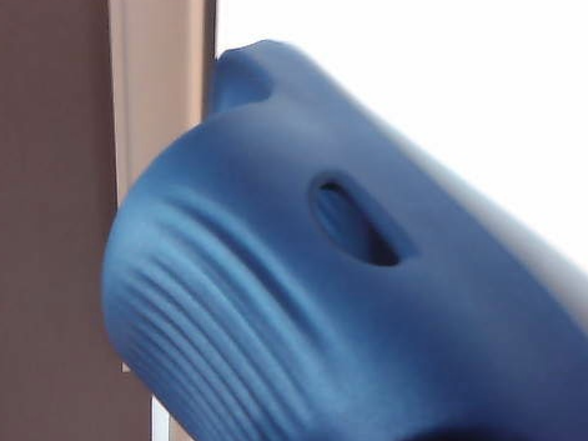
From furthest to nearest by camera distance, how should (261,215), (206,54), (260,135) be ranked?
(206,54)
(260,135)
(261,215)

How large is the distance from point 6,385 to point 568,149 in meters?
0.583

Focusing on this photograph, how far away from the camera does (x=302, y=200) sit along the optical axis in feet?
0.465

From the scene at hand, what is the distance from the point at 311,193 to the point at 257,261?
1.02 inches

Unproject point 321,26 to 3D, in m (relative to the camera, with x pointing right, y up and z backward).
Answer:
(0.011, 0.074, -0.219)

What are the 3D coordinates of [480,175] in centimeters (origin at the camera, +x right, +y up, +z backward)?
(4.6, 1.1, -13.9)

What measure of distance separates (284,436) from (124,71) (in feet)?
1.266

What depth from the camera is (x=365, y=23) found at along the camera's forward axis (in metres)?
0.188

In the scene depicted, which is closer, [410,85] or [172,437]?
[410,85]

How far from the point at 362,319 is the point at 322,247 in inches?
0.83

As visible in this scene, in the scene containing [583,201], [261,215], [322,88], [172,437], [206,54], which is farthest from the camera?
[172,437]

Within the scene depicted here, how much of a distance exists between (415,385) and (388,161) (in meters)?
0.074

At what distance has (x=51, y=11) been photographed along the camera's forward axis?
437 mm

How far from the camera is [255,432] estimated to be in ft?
0.413

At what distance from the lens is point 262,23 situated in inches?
11.14

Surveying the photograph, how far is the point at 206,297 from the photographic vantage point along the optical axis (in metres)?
0.136

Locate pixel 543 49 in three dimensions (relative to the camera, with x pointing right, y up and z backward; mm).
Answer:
(53, 36, -117)

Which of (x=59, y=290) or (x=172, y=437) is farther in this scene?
(x=172, y=437)

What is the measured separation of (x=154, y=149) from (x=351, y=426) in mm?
406

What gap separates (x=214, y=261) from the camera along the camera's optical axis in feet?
0.445

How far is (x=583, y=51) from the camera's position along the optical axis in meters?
0.108

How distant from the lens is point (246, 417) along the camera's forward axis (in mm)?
128

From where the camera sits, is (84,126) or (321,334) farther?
(84,126)
